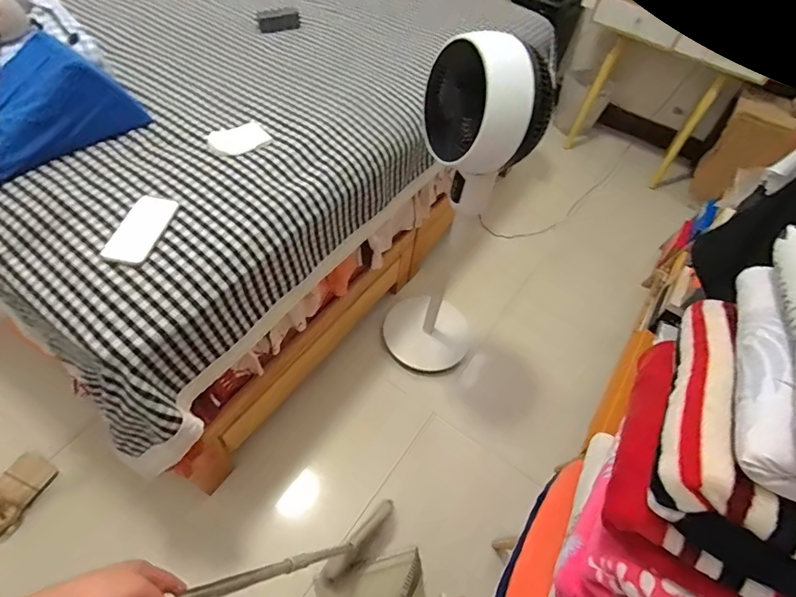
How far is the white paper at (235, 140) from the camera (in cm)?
106.5
